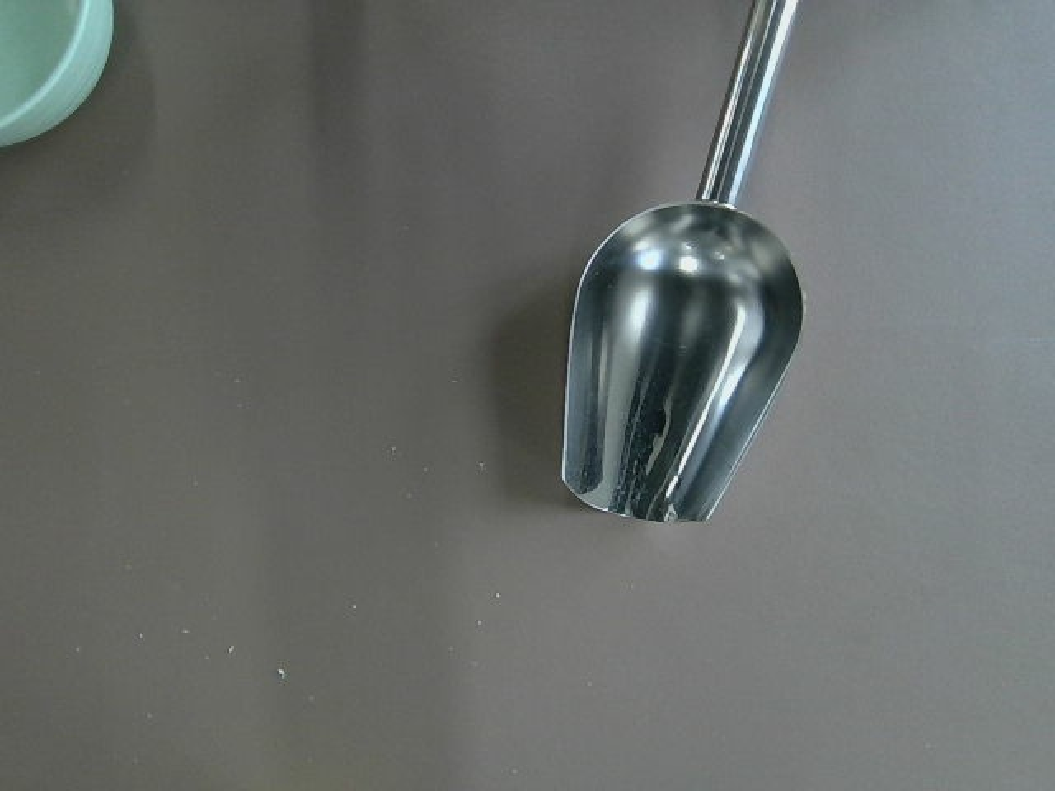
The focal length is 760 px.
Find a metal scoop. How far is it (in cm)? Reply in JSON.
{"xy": [686, 320], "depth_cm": 34.5}
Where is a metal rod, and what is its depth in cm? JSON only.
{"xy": [722, 152], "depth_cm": 32.1}
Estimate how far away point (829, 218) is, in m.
0.36
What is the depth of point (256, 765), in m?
0.38
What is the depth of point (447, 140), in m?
0.37
